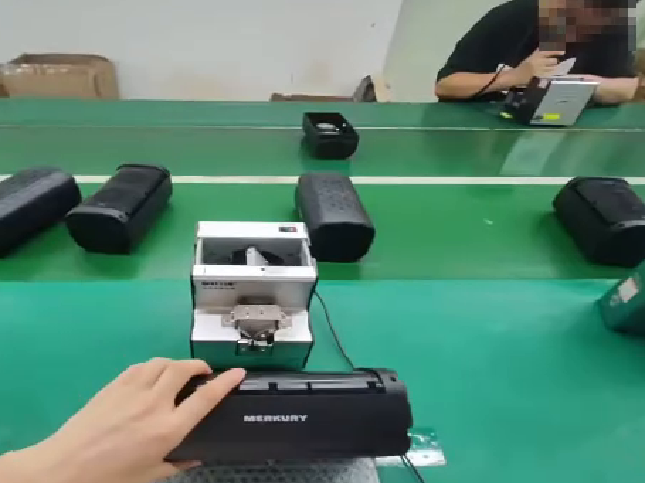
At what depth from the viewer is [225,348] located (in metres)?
0.445

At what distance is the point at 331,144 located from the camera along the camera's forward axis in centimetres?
114.5

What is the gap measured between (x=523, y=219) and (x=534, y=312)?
0.358m

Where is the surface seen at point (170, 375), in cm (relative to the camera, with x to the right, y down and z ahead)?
(-11.7, 13.7, 31.6)

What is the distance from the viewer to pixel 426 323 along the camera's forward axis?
24.18 inches

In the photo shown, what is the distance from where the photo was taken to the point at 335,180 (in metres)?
0.791

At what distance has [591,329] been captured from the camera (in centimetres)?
67.0

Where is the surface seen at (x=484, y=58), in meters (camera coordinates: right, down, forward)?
(0.521, -0.809, 1.840)

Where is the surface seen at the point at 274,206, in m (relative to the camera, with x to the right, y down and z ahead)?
(-0.100, -0.088, 0.892)

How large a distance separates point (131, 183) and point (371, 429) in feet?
1.919

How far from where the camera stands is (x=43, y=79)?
2652 millimetres

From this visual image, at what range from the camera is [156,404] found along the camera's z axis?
0.295 meters

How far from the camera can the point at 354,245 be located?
69.8cm

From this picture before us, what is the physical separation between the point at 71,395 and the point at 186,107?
1232 mm

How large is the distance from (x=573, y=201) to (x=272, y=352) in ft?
2.350

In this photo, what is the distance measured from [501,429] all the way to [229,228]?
0.414 metres

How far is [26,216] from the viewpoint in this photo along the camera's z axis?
637 mm
